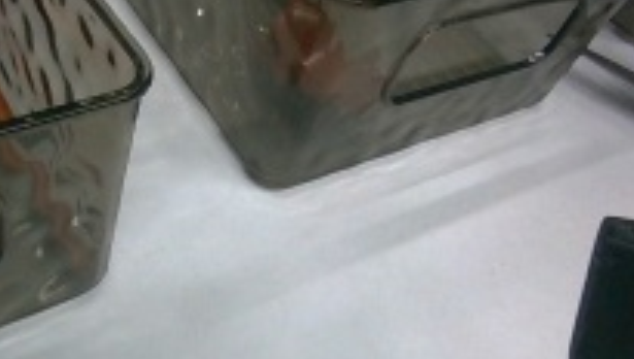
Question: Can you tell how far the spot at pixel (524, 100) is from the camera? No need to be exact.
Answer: 30 centimeters

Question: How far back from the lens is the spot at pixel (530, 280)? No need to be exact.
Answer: 24 centimeters

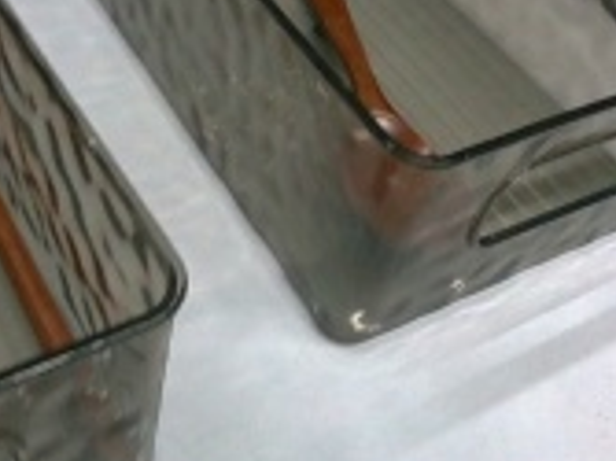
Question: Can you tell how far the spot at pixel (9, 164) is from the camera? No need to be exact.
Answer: 22 centimeters

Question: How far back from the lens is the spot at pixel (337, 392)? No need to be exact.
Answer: 22 centimeters

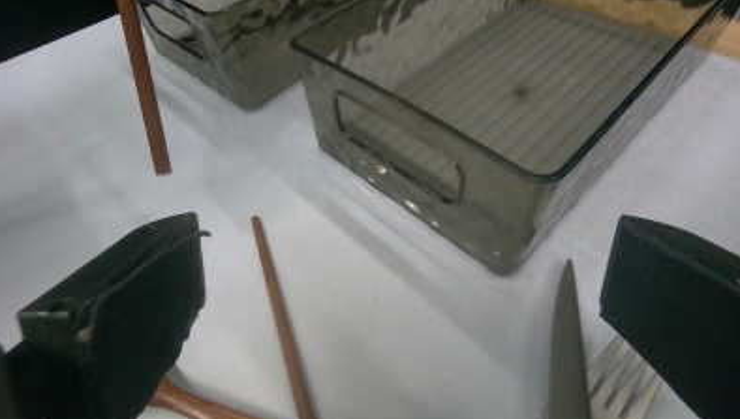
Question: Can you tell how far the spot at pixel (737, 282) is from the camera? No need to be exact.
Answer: 6 centimeters

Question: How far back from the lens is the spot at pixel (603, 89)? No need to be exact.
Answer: 28 centimeters

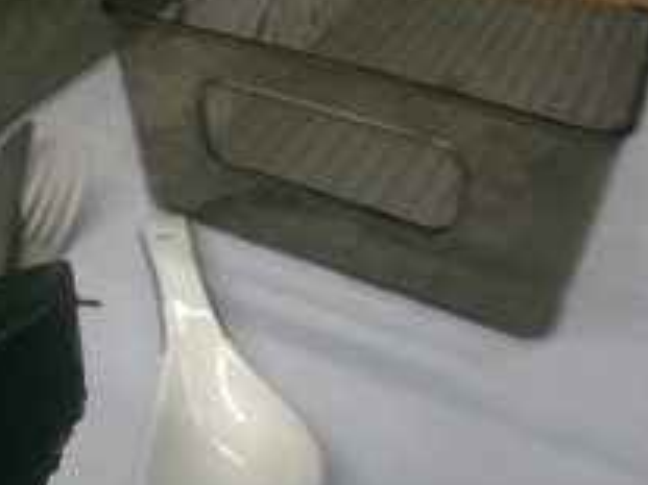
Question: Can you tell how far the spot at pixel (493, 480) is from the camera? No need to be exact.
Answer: 17 centimeters

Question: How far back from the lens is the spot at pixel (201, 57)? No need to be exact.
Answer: 19 centimeters

